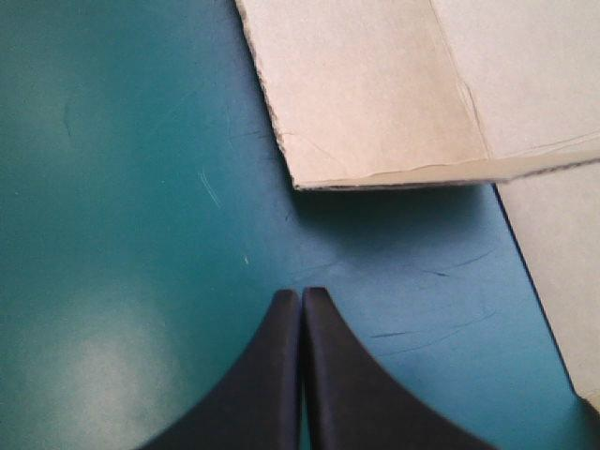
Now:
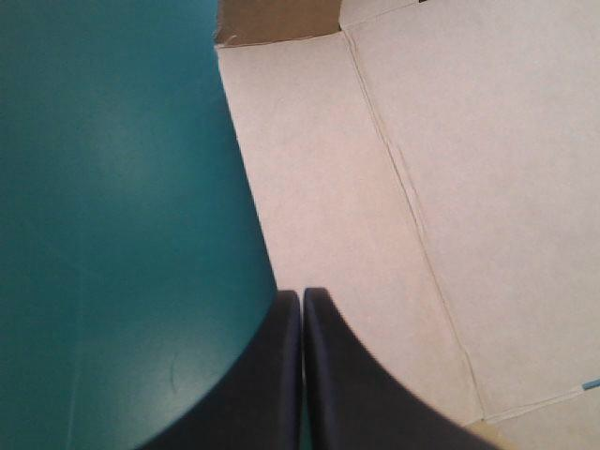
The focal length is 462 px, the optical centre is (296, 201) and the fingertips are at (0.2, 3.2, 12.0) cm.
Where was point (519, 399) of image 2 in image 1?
[534, 139]
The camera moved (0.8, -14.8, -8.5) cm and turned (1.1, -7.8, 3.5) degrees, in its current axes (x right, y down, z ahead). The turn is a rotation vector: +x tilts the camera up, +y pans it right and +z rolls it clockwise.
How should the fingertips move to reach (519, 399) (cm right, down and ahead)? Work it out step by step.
In image 1: (534, 139)
Lens distortion: small
With the camera's turn undone = (534, 139) rotated by (-1.1, 7.8, -3.5) degrees = (615, 126)
Shift in y = 126 - 399 = -273 px
Pixels from centre = 126 - 201 = -75 px
Depth = (focal length * move down - pixels from centre * move ahead) / shift = (462 * (-14.8) - (-75) * (-8.5)) / (-273) = (-6837.6 - 637.5) / (-273) = -7475.1 / (-273) = 27.4 cm
Right of the camera: about 13.1 cm
Down from the camera: about 11.6 cm
From the fingertips = (right, down, depth) - fingertips = (13.1, 11.6, 27.4) - (0.2, 3.2, 12.0) = (12.9, 8.4, 15.4) cm
Between the fingers? no
